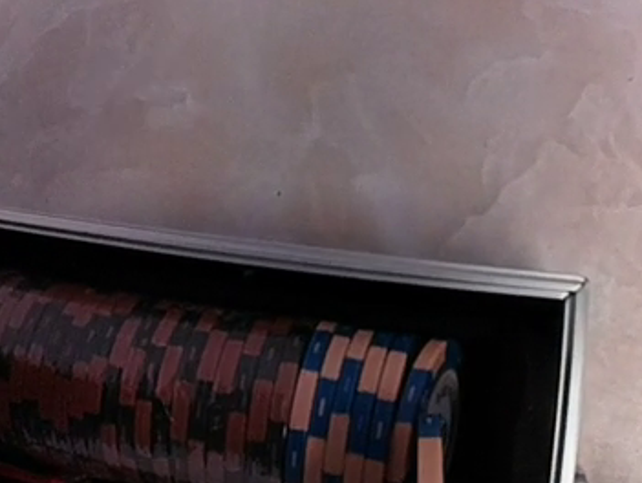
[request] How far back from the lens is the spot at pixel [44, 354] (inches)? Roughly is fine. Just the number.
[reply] 4
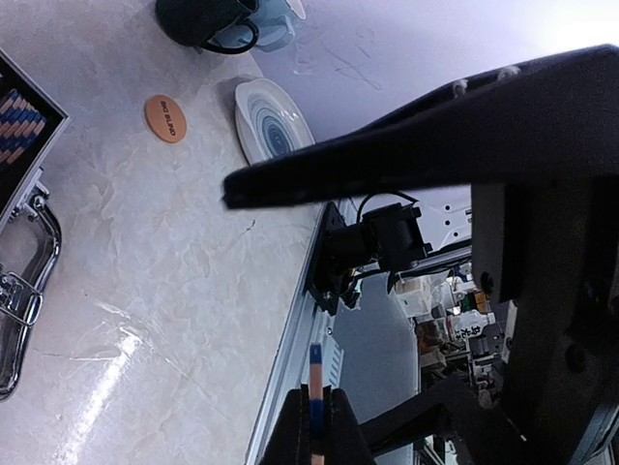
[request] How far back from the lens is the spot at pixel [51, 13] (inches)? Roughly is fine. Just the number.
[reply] 7
